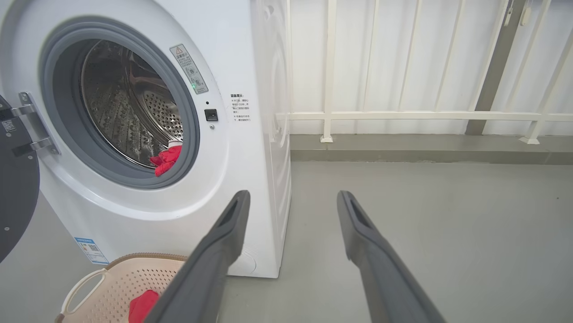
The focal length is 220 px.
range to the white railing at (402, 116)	1.117 m
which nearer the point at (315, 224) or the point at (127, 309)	the point at (127, 309)
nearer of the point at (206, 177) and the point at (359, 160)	the point at (206, 177)
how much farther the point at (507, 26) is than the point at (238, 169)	0.523 m
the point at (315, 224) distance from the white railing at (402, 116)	0.767 m
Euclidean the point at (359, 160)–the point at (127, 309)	1.062 m
